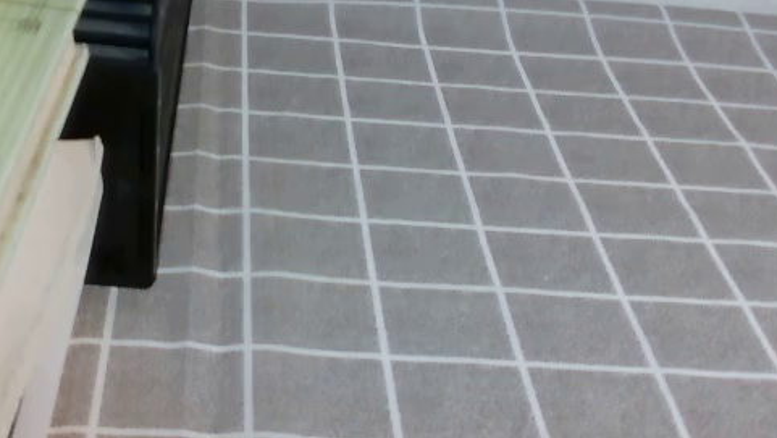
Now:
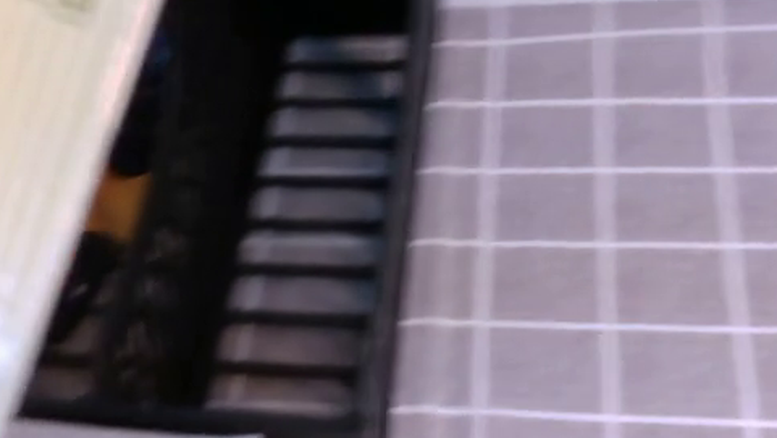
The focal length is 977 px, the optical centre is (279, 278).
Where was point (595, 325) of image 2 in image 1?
[344, 165]
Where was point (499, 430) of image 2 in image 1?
[265, 223]
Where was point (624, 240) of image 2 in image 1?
[359, 117]
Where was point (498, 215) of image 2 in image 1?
[253, 96]
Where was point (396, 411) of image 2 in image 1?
[168, 208]
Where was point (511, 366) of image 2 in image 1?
[272, 184]
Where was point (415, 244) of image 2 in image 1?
[181, 107]
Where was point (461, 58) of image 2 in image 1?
[214, 5]
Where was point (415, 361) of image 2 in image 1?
[184, 178]
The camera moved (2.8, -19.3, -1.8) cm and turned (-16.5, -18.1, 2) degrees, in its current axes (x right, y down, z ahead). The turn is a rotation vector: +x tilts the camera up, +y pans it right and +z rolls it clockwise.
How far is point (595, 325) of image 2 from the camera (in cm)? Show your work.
Match in image 1: (344, 165)
Lens distortion: small
Without the rotation = (344, 165) rotated by (16.5, 18.1, -2) degrees = (684, -172)
Disparity in y = -172 - 325 = -497 px
Pixels from centre = -172 - 278 = -450 px
Depth = (focal length * move down - pixels from centre * move ahead) / disparity = (977 * (-19.3) - (-450) * (-1.8)) / (-497) = (-18856.1 - 810) / (-497) = -19666.1 / (-497) = 39.6 cm
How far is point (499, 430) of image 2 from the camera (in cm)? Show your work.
Match in image 1: (265, 223)
Lens distortion: small
Without the rotation = (265, 223) rotated by (16.5, 18.1, -2) degrees = (587, -90)
Disparity in y = -90 - 430 = -520 px
Pixels from centre = -90 - 278 = -368 px
Depth = (focal length * move down - pixels from centre * move ahead) / disparity = (977 * (-19.3) - (-368) * (-1.8)) / (-520) = (-18856.1 - 662.4) / (-520) = -19518.5 / (-520) = 37.5 cm
